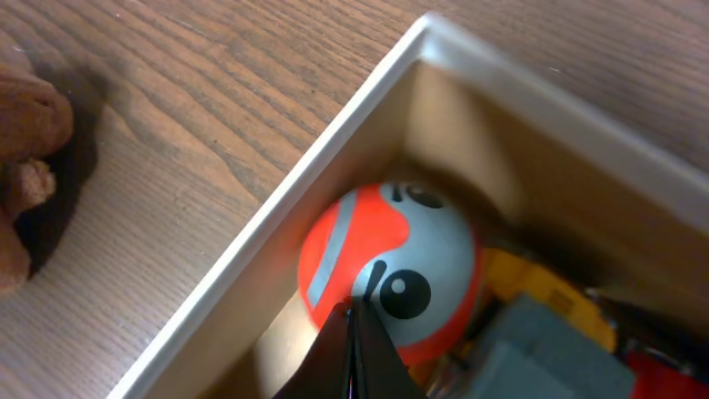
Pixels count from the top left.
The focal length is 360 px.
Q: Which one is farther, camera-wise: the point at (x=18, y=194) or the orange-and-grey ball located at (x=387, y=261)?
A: The point at (x=18, y=194).
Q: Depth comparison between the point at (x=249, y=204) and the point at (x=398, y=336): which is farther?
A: The point at (x=249, y=204).
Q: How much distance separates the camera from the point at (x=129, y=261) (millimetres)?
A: 185 millimeters.
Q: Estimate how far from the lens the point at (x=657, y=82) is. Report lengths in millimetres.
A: 182 millimeters.
